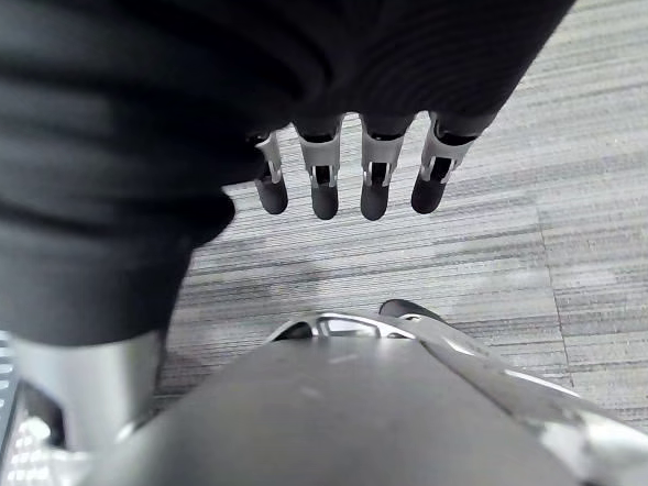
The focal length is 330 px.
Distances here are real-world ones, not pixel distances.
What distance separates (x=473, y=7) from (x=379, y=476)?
0.09m

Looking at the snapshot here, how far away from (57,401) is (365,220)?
1.955 ft

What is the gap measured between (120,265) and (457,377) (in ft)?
0.45

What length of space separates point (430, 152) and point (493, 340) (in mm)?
503

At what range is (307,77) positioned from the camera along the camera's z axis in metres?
0.07

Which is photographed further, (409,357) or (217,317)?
(217,317)

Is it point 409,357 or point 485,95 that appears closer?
point 485,95

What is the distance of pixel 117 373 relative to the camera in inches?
2.80

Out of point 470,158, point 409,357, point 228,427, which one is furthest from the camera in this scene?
point 470,158

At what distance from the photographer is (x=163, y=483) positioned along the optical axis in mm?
69

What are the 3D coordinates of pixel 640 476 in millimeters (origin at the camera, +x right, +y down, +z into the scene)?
(95, 70, 94)

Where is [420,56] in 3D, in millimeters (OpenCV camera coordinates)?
(21, -41, 76)

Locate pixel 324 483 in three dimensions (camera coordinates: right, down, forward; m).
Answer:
(0.000, 0.051, 0.068)

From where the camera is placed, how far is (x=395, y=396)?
107mm

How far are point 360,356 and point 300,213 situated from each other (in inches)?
21.07

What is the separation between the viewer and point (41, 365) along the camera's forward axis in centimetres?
6.6

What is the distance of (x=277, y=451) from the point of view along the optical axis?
7.7 cm

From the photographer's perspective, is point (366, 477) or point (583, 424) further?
point (583, 424)

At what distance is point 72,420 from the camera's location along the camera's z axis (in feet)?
0.24

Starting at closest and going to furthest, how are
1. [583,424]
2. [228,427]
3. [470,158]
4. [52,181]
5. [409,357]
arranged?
[52,181]
[228,427]
[583,424]
[409,357]
[470,158]

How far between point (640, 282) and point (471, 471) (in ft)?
2.16

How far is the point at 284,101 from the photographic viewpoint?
0.226 feet

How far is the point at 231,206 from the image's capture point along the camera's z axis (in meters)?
0.07
